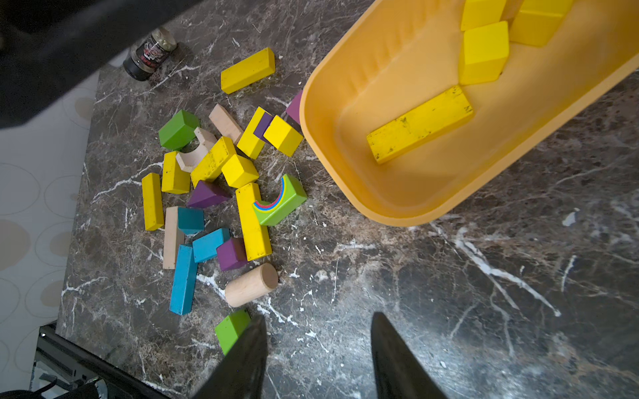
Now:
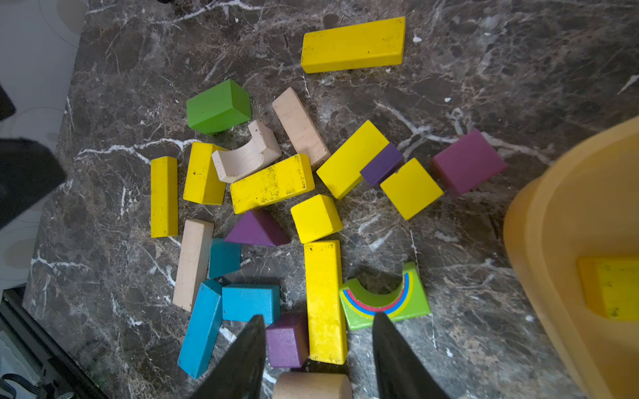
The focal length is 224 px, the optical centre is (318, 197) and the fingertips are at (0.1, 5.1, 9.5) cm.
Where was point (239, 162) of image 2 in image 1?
[194, 157]
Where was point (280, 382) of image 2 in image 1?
[229, 283]
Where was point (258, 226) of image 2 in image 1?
[208, 190]
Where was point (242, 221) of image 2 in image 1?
[197, 189]
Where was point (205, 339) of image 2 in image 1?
[185, 282]
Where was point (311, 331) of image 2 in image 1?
[245, 243]
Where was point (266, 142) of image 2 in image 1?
[205, 137]
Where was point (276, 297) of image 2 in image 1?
[225, 234]
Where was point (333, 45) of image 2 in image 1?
[236, 73]
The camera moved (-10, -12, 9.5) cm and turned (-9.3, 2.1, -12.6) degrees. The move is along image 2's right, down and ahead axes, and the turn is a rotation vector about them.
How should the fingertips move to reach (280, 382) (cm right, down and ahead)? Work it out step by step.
Same point in image 1: (229, 283)
Lens distortion: small
With the camera's turn undone = (229, 283) rotated by (9.3, -2.1, 12.6) degrees = (211, 223)
Parallax in y = 223 - 382 = -159 px
Pixels from centre = 223 - 197 = 26 px
Depth = (focal length · move down - pixels from centre · move ahead) / parallax = (224 · (-12) - 26 · 9.5) / (-159) = (-2688 - 247) / (-159) = -2935 / (-159) = 18.5 cm
Right of the camera ≈ -3.1 cm
Down from the camera ≈ 14.3 cm
From the fingertips = (right, down, depth) - fingertips = (-3.1, 14.3, 18.5) - (0.1, 5.1, 9.5) = (-3.2, 9.2, 9.0) cm
Would the fingertips close on that exact spot? no
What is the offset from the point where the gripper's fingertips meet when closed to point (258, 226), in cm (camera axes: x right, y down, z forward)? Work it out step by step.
Same point in image 1: (208, 190)
Lens distortion: small
With the camera's turn undone = (208, 190) rotated by (9.3, -2.1, 12.6) degrees = (203, 127)
Parallax in y = 127 - 226 = -99 px
Pixels from centre = 127 - 197 = -70 px
Depth = (focal length · move down - pixels from centre · move ahead) / parallax = (224 · (-12) - (-70) · 9.5) / (-99) = (-2688 - (-665)) / (-99) = -2023 / (-99) = 20.4 cm
Right of the camera = (x - centre x) · depth / focal length = (258 - 318) · 20.4 / 224 = -5.5 cm
Down from the camera = (y - centre y) · depth / focal length = (226 - 197) · 20.4 / 224 = 2.6 cm
From the fingertips = (right, down, depth) - fingertips = (-5.5, 2.6, 20.4) - (0.1, 5.1, 9.5) = (-5.6, -2.5, 10.9) cm
Would the fingertips close on that exact spot? no
